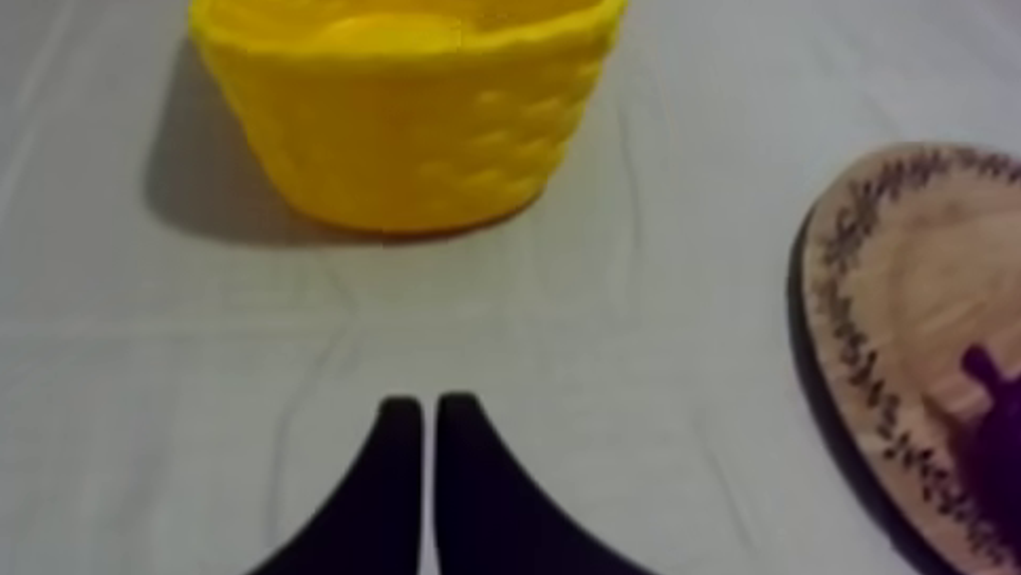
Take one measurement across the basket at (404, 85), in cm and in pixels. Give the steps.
True size ≈ 17.8 cm
Edges: (199, 53), (609, 53)
Apparent size = 609 − 199 = 410 px
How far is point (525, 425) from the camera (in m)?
0.326
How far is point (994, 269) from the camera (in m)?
0.373
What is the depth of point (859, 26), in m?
0.555
